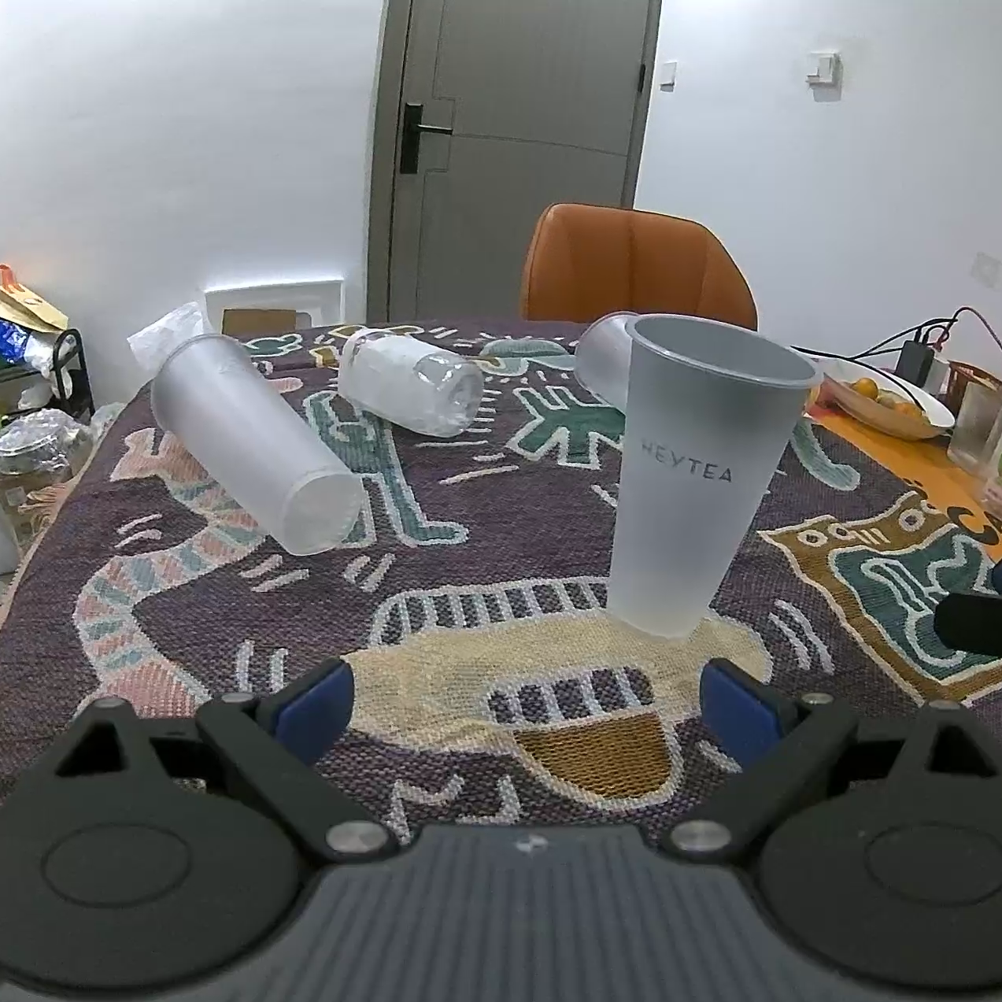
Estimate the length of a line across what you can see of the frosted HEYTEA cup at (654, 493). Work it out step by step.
True span ~ 14.4 cm
Opposite edges: (608, 592), (735, 325)
Span in pixels = sqrt((735 - 608)**2 + (592 - 325)**2) = 296 px
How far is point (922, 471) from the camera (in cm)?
53.7
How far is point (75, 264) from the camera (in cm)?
126.4
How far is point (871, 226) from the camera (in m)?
0.925
